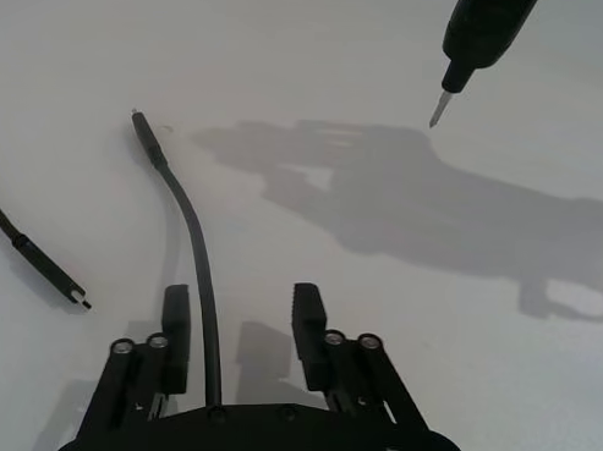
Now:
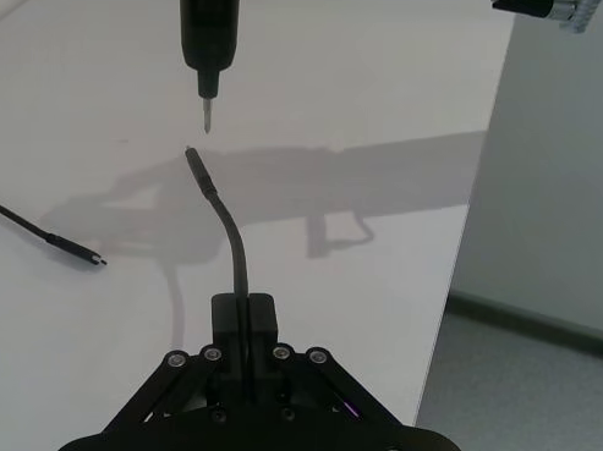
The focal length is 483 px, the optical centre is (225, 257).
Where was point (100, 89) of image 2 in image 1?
[161, 57]
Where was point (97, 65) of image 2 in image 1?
[165, 27]
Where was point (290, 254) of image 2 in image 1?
hidden
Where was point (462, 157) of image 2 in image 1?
out of view
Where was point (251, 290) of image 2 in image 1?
hidden
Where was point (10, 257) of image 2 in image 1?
out of view
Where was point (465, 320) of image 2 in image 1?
hidden
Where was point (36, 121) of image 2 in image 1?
[66, 71]
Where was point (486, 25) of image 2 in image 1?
out of view
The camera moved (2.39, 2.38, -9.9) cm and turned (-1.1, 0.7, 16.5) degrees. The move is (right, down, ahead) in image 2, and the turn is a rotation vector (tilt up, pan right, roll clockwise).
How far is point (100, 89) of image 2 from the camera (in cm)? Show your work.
In image 1: (161, 57)
Lens distortion: small
Without the rotation = (161, 57) rotated by (1.1, -0.7, -16.5) degrees = (98, 73)
Shift in y = 73 - 89 = -16 px
Pixels from centre = 73 - 257 = -184 px
Depth = (focal length * move down - pixels from centre * move ahead) / shift = (483 * 2.38 - (-184) * (-9.9)) / (-16) = (1149.54 - 1821.6) / (-16) = -672.06 / (-16) = 42.0 cm
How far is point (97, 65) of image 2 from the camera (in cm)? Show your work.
In image 1: (165, 27)
Lens distortion: small
Without the rotation = (165, 27) rotated by (1.1, -0.7, -16.5) degrees = (94, 43)
Shift in y = 43 - 65 = -22 px
Pixels from centre = 43 - 257 = -214 px
Depth = (focal length * move down - pixels from centre * move ahead) / shift = (483 * 2.38 - (-214) * (-9.9)) / (-22) = (1149.54 - 2118.6) / (-22) = -969.06 / (-22) = 44.0 cm
